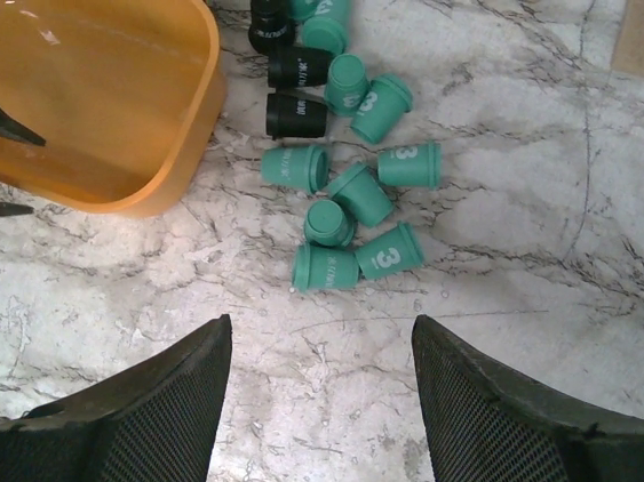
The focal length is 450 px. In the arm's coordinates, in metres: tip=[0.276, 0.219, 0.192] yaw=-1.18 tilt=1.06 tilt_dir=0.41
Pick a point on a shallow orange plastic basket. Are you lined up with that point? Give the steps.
Shallow orange plastic basket: pixel (116, 80)
Spot straight below the gripper: (331, 346)
Error right in the picture ≈ -0.170 m
Error up in the picture ≈ 0.209 m
Picture right, in the arm's axes = (cos(yaw), sin(yaw)) = (cos(-1.18), sin(-1.18)) = (0.381, -0.925)
Picture up, in the arm's axes = (-sin(yaw), cos(yaw)) = (0.925, 0.381)
Move = error right × picture right + error up × picture up = -0.170 × (0.381, -0.925) + 0.209 × (0.925, 0.381) = (0.129, 0.237) m
Goal = tip + move = (0.276, 0.219) + (0.129, 0.237) = (0.405, 0.456) m
Length of the move = √(0.129² + 0.237²) = 0.270 m
Lined up (within 0.02 m)? 0.270 ≥ 0.02, so no
